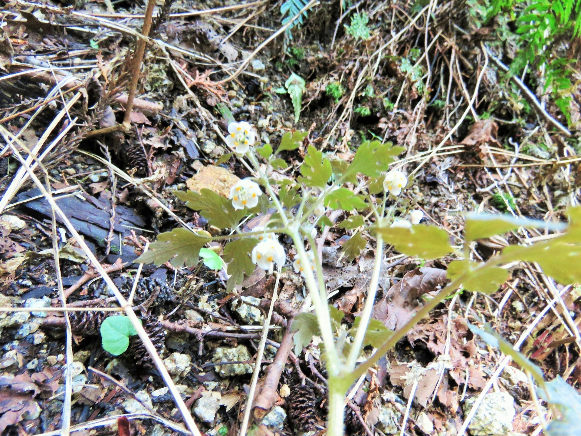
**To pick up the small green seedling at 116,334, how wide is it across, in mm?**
16 millimetres

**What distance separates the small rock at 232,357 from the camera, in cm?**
16.9 centimetres

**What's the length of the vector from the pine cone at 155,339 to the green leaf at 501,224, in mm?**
136 millimetres

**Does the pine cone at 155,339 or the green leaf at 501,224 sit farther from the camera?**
the pine cone

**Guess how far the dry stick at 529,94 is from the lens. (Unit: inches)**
14.3 inches

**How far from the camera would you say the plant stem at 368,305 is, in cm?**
13.4 centimetres

